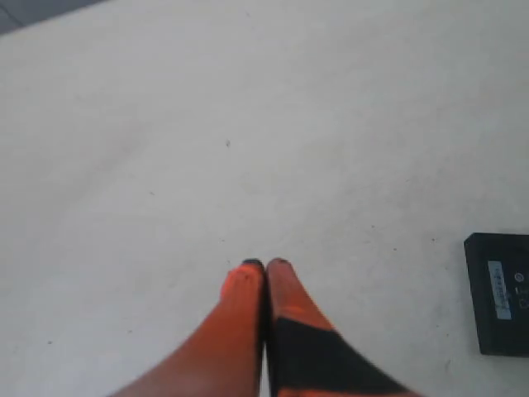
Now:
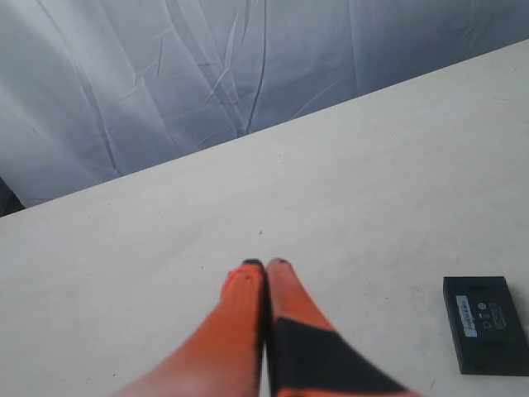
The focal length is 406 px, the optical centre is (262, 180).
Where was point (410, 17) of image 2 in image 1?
out of view
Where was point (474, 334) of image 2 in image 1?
[508, 316]
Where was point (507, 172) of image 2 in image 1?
out of view
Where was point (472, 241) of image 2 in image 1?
[502, 173]
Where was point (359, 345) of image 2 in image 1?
[360, 312]
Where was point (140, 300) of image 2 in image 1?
[66, 238]
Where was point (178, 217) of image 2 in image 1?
[109, 110]
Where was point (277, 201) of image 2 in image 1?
[249, 96]
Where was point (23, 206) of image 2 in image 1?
out of view
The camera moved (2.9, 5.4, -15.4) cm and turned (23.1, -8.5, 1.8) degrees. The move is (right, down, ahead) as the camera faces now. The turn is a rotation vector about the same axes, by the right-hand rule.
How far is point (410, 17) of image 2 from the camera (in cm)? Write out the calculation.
In image 1: out of view, so can't triangulate
Depth ≈ 80.6 cm
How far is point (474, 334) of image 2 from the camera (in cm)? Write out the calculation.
In image 1: (508, 316)
Lens distortion: small
Corrected for the turn = (508, 316) rotated by (-23.1, 8.5, -1.8) degrees = (700, 566)
Disparity in y = 566 - 334 = 232 px
Pixels from centre = 566 - 180 = 386 px
Depth = (focal length · move down - pixels from centre · move ahead) / disparity = (406 · 5.4 - 386 · (-15.4)) / 232 = (2192.4 - (-5944.4)) / 232 = 8136.8 / 232 = 35.1 cm
